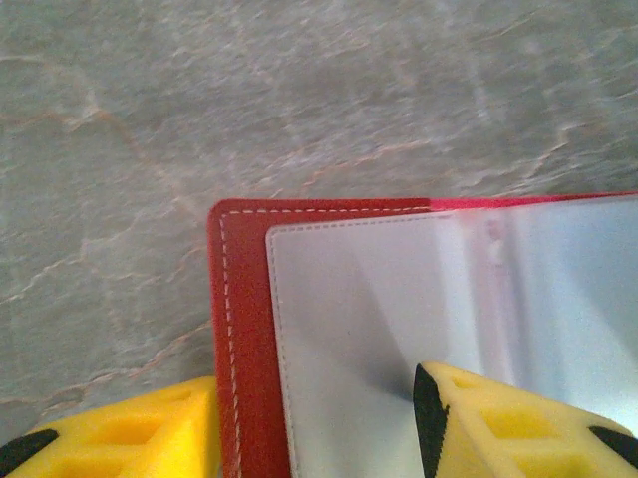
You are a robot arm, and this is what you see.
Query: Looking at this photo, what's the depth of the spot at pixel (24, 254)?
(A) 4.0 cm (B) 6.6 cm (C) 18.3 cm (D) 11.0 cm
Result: D
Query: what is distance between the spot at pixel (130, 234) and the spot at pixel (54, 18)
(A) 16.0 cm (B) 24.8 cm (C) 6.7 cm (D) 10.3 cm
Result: C
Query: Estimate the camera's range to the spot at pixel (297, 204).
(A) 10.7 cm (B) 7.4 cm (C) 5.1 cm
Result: A
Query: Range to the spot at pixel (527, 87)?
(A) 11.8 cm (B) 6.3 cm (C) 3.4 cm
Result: A
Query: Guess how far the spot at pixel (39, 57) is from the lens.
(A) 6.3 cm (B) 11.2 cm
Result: B
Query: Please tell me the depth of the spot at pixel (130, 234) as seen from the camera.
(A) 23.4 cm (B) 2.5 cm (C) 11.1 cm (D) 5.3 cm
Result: C
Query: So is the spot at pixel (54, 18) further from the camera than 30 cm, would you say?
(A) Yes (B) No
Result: B
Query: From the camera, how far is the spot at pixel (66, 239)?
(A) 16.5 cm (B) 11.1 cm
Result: B
